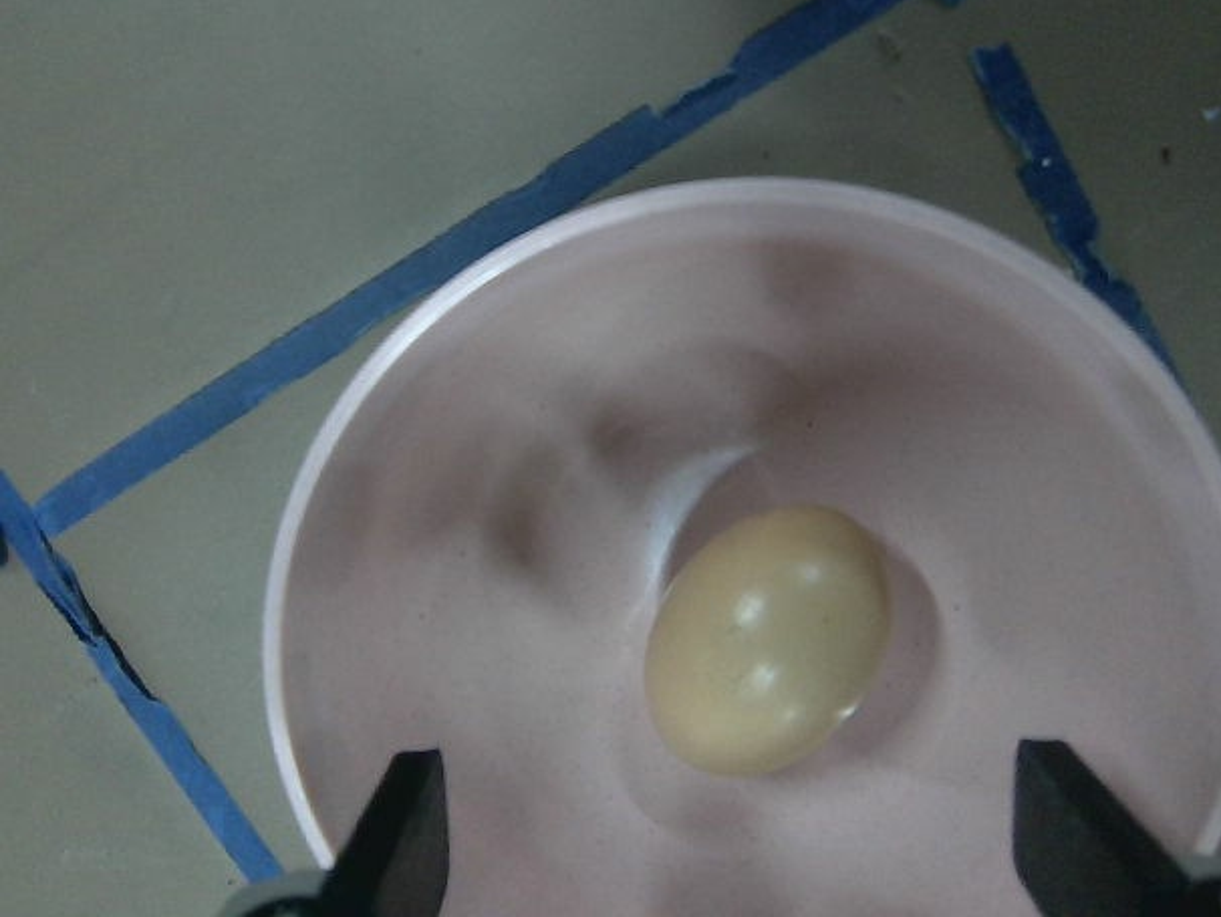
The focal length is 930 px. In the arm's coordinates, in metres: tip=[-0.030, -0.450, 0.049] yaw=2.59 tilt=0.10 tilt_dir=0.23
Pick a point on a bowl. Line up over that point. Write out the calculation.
Bowl: at (677, 361)
Spot straight below the gripper: (722, 730)
Offset right in the picture: about -0.009 m
Offset up in the picture: about 0.067 m
Picture right, in the arm's axes = (cos(yaw), sin(yaw)) = (cos(2.59), sin(2.59)) = (-0.852, 0.524)
Picture up, in the arm's axes = (-sin(yaw), cos(yaw)) = (-0.524, -0.852)
Move = offset right * picture right + offset up * picture up = -0.009 * (-0.852, 0.524) + 0.067 * (-0.524, -0.852) = (-0.027, -0.062) m
Target = tip + move = (-0.030, -0.450) + (-0.027, -0.062) = (-0.057, -0.512) m
Length of the move = sqrt((-0.027)^2 + (-0.062)^2) = 0.068 m
Lined up before the move (within 0.02 m)? 0.068 >= 0.02, so no
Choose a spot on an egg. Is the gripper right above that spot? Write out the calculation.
Egg: at (772, 625)
Spot straight below the gripper: (722, 730)
Offset right in the picture: about 0.009 m
Offset up in the picture: about 0.021 m
Picture right, in the arm's axes = (cos(yaw), sin(yaw)) = (cos(2.59), sin(2.59)) = (-0.852, 0.524)
Picture up, in the arm's axes = (-sin(yaw), cos(yaw)) = (-0.524, -0.852)
Move = offset right * picture right + offset up * picture up = 0.009 * (-0.852, 0.524) + 0.021 * (-0.524, -0.852) = (-0.019, -0.013) m
Target = tip + move = (-0.030, -0.450) + (-0.019, -0.013) = (-0.049, -0.463) m
Length of the move = sqrt((-0.019)^2 + (-0.013)^2) = 0.023 m
Lined up (within 0.02 m)? 0.023 >= 0.02, so no
